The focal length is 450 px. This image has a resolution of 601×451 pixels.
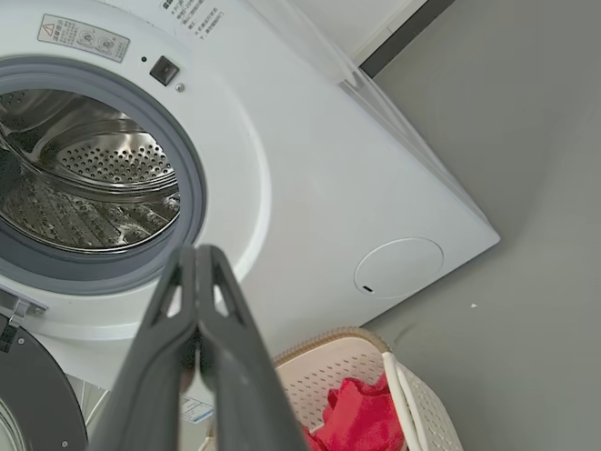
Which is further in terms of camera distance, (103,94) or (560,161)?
(560,161)

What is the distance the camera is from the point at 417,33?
104.1 cm

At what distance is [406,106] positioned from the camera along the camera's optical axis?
952 mm

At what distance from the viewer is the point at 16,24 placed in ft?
1.184

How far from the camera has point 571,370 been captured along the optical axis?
53.3 centimetres

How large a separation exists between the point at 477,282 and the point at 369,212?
7.92 inches

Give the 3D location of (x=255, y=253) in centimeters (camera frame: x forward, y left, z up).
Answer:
(57.0, 5.9, -3.5)

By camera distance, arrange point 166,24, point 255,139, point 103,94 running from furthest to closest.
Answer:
1. point 255,139
2. point 103,94
3. point 166,24

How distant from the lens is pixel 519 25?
85.5cm

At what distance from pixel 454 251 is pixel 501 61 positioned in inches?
15.63

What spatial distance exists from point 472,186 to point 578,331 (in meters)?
0.262

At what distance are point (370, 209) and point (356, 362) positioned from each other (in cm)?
19.4

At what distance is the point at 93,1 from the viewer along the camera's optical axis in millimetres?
355

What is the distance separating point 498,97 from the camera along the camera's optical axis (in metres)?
0.804

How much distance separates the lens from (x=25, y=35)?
0.369 metres

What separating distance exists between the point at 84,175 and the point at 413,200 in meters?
0.657

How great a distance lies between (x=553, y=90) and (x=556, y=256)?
0.893 feet

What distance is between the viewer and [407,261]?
24.57 inches

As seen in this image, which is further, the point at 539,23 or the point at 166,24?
the point at 539,23

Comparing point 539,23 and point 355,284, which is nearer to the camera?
point 355,284

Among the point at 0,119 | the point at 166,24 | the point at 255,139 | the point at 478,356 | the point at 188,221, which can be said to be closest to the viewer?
the point at 166,24

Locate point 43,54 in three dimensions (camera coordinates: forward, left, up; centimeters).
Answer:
(38.4, 24.1, 16.5)

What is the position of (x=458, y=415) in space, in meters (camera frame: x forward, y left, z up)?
(0.578, -0.180, -0.225)
